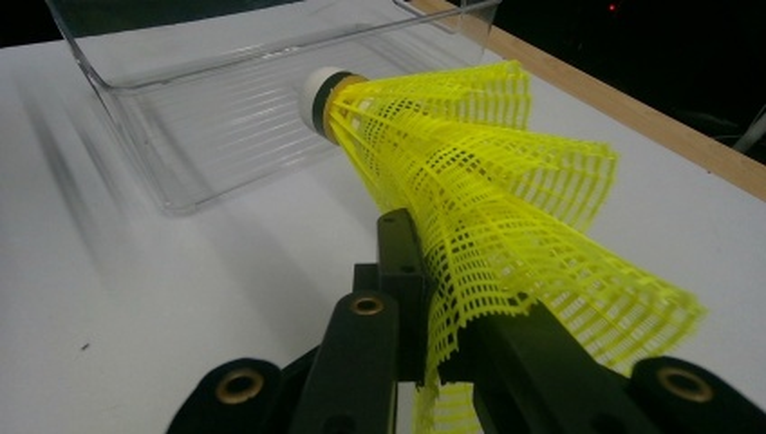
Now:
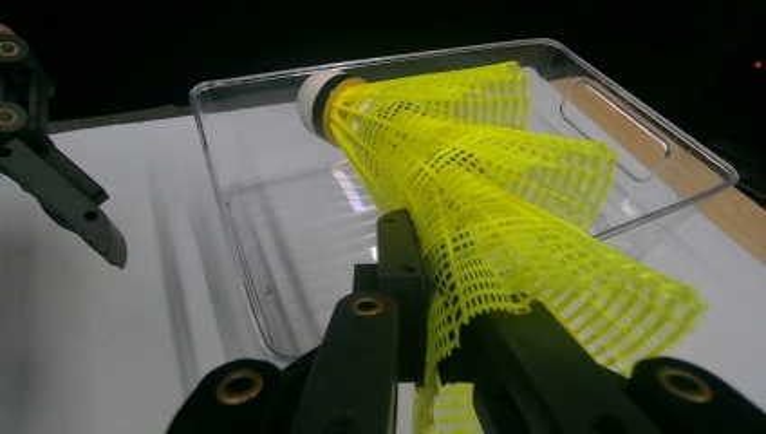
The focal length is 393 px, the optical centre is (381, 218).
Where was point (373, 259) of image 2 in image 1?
[239, 118]
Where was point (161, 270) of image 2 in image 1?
[41, 144]
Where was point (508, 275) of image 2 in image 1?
moved
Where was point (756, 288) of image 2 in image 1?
[554, 104]
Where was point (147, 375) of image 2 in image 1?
[35, 207]
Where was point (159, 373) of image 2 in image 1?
[47, 204]
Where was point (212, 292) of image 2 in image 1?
[92, 152]
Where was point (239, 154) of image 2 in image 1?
[110, 65]
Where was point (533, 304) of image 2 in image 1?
on the gripper
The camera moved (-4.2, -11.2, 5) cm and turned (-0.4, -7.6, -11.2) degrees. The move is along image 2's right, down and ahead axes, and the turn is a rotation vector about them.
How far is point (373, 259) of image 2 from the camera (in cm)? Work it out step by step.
In image 1: (239, 118)
Lens distortion: small
Without the rotation = (239, 118) rotated by (0.4, 7.6, 11.2) degrees = (316, 99)
Parallax in y = 99 - 259 = -160 px
Pixels from centre = 99 - 218 = -119 px
Depth = (focal length × move down - pixels from centre × move ahead) / parallax = (393 × (-11.2) - (-119) × 5) / (-160) = (-4401.6 - (-595)) / (-160) = -3806.6 / (-160) = 23.8 cm
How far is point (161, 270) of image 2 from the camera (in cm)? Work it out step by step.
In image 1: (41, 144)
Lens distortion: small
Without the rotation = (41, 144) rotated by (0.4, 7.6, 11.2) degrees = (141, 94)
Parallax in y = 94 - 270 = -176 px
Pixels from centre = 94 - 218 = -124 px
Depth = (focal length × move down - pixels from centre × move ahead) / parallax = (393 × (-11.2) - (-124) × 5) / (-176) = (-4401.6 - (-620)) / (-176) = -3781.6 / (-176) = 21.5 cm
